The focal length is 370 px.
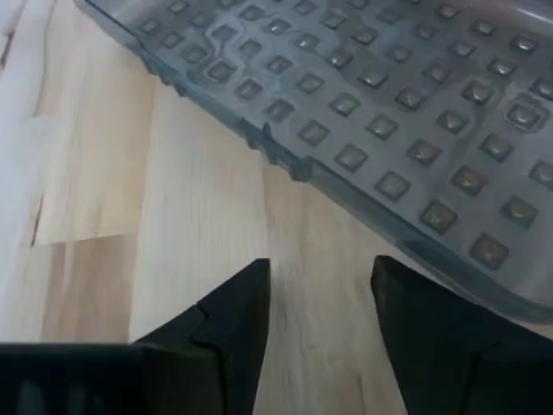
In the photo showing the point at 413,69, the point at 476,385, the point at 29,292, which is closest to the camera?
the point at 476,385

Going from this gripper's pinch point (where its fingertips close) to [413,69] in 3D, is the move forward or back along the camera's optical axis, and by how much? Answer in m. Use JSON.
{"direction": "forward", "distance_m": 0.030}

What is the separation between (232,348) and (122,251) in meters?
0.072

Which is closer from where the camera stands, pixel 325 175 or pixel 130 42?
pixel 325 175

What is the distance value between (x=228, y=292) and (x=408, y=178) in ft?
0.230

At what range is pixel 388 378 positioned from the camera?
0.095 meters

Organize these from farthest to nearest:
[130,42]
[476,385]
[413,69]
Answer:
[130,42] → [413,69] → [476,385]

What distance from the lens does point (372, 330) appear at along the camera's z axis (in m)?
0.101

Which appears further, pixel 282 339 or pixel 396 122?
pixel 396 122

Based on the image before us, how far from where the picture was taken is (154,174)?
133 mm

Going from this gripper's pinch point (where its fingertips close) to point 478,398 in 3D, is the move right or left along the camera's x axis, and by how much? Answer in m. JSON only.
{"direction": "right", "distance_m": 0.017}

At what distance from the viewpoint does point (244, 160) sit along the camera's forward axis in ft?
0.431

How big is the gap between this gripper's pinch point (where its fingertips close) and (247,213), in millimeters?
33

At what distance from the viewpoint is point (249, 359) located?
0.076m

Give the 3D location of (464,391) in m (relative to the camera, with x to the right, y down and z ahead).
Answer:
(0.031, 0.031, 0.060)

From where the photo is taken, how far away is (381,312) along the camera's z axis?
0.318 ft

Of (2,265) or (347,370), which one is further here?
(2,265)

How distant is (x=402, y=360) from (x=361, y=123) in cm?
7.9

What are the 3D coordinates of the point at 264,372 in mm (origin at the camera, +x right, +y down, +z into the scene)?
(-3, 44, 99)

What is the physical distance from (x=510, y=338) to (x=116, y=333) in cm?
10.0

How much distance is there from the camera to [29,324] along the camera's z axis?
11.4cm

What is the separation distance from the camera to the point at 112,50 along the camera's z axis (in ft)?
0.545

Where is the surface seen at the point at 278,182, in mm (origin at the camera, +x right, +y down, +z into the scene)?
(1, -8, 126)

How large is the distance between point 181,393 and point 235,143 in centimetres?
10.3

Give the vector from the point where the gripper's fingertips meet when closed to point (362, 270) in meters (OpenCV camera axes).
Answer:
(0.011, -0.002, 0.000)

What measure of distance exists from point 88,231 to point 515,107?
15.2 centimetres

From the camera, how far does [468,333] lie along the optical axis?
2.43 inches
